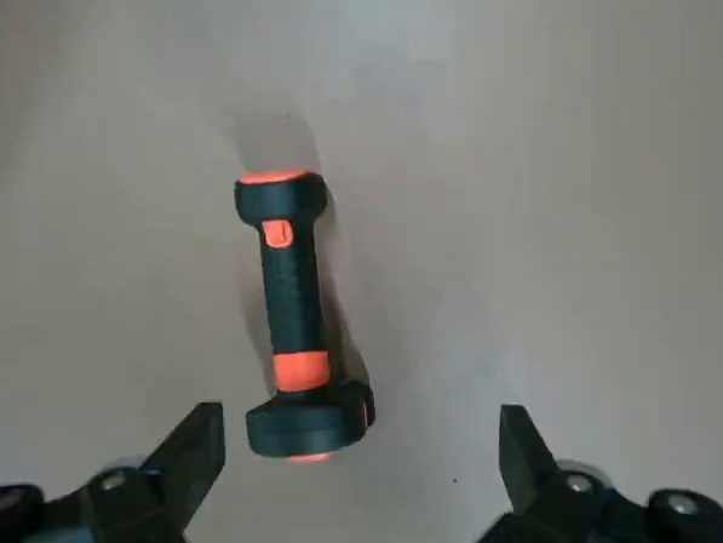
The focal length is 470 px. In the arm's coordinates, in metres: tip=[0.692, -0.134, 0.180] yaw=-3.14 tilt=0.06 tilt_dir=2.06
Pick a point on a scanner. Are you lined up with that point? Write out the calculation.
Scanner: at (297, 313)
Going straight down, the gripper lands at: (375, 286)
Offset right in the image ~ -0.043 m
Offset up in the image ~ 0.000 m
Image right, in the arm's axes = (cos(yaw), sin(yaw)) = (cos(-3.14), sin(-3.14)) = (-1.000, -0.002)
Image up, in the arm's axes = (-sin(yaw), cos(yaw)) = (0.002, -1.000)
Move = offset right * image right + offset up * image up = -0.043 * (-1.000, -0.002) + 0.000 * (0.002, -1.000) = (0.043, 0.000) m
Target = tip + move = (0.692, -0.134) + (0.043, 0.000) = (0.735, -0.134) m
Length of the move = sqrt(0.043**2 + 0.000**2) = 0.043 m
Lined up (within 0.02 m)? 0.043 >= 0.02, so no
